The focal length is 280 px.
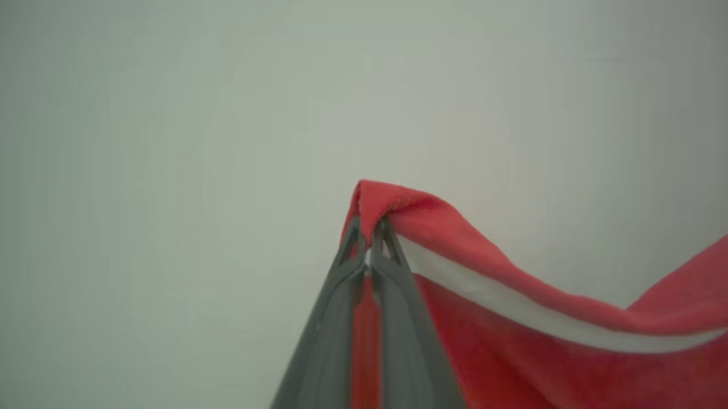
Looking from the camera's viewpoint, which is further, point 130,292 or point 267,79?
point 267,79

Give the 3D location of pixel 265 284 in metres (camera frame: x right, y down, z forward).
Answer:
(-0.138, 0.093, 0.375)

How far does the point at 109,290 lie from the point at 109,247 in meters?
0.049

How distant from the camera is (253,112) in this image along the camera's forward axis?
0.362 meters

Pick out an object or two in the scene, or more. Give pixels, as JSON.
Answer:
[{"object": "white band", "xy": [511, 309]}]

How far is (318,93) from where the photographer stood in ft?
1.227

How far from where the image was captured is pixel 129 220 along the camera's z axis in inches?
12.21

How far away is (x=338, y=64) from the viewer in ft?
1.243

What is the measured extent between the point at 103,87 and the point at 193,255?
0.238 m

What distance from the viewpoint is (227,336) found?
352mm

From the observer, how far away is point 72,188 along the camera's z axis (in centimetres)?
29.6

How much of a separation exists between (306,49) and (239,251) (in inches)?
11.40

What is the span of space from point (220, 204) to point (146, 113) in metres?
0.145

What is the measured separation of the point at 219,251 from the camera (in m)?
0.345

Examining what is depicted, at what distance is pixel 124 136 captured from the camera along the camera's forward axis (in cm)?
32.2

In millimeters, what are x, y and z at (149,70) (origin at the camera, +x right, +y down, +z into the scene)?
(-275, -187, 333)
